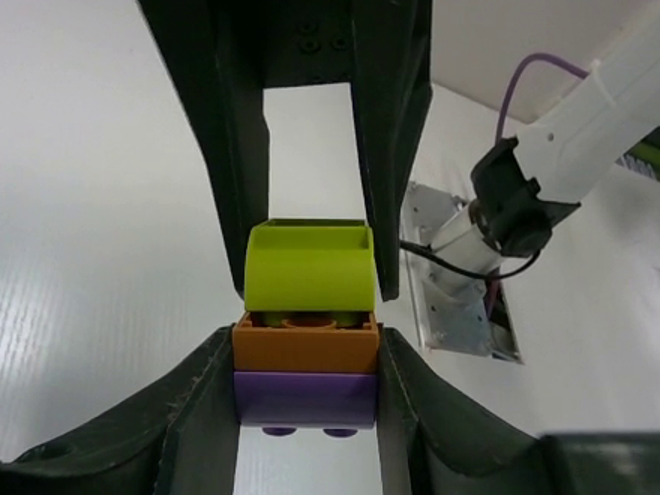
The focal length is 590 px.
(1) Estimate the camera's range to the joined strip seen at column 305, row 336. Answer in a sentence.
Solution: It's 5.0 inches away.
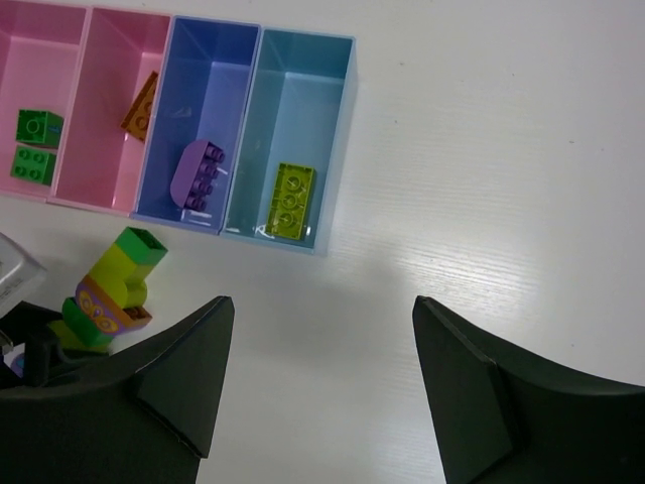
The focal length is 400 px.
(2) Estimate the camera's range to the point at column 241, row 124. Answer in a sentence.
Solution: It's 11.9 inches away.
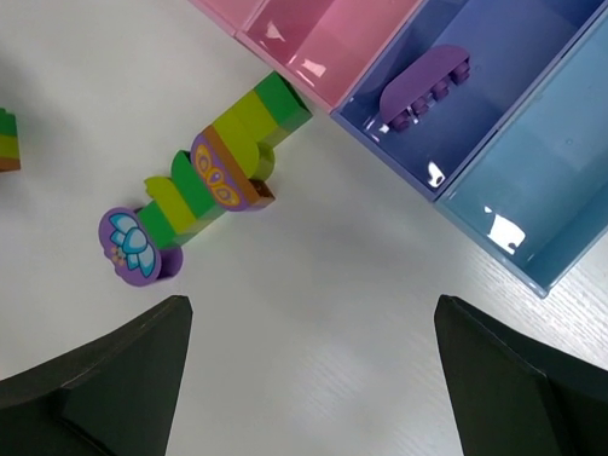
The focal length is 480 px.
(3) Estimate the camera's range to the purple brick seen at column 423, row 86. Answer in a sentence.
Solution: It's 11.2 inches away.
